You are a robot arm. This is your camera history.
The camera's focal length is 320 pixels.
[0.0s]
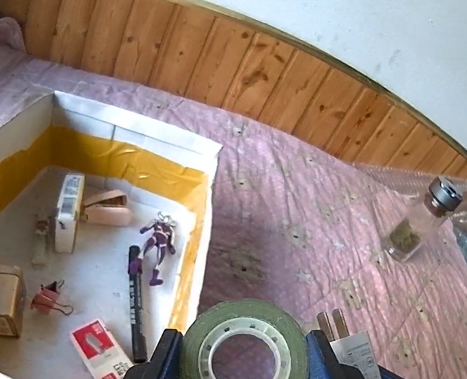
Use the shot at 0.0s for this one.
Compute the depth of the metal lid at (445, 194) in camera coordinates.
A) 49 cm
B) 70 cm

A

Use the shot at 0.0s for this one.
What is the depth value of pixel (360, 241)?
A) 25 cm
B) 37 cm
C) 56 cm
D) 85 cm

C

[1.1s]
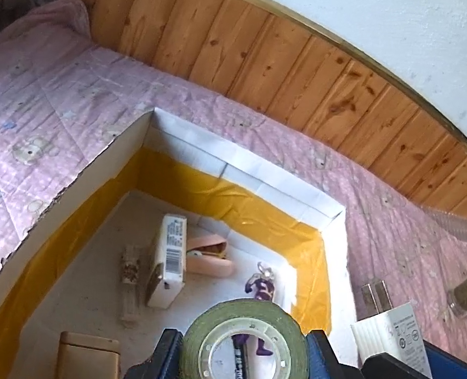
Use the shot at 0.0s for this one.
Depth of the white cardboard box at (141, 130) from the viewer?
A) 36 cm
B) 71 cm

A

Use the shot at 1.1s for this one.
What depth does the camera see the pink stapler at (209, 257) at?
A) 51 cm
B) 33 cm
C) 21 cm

B

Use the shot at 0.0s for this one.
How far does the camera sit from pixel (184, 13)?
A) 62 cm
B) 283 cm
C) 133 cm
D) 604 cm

A

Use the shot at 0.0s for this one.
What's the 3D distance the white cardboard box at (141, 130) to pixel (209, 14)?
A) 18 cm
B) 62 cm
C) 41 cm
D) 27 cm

C

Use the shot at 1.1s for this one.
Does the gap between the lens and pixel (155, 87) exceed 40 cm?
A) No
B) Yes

B

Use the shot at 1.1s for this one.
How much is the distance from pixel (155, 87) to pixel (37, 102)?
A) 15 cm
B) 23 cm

B

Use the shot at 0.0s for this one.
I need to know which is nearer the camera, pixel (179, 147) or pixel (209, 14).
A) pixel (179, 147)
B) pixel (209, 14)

A

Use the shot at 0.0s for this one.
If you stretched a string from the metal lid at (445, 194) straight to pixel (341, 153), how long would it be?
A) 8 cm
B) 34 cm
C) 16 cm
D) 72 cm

B

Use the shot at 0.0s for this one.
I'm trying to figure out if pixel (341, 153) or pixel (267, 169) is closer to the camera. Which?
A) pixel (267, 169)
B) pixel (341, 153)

A

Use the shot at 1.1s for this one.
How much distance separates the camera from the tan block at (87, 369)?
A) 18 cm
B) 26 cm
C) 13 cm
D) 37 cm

A

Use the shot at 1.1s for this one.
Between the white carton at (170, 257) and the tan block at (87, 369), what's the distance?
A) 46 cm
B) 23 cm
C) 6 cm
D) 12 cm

D

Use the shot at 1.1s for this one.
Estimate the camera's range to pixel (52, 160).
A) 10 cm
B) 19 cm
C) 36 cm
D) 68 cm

C

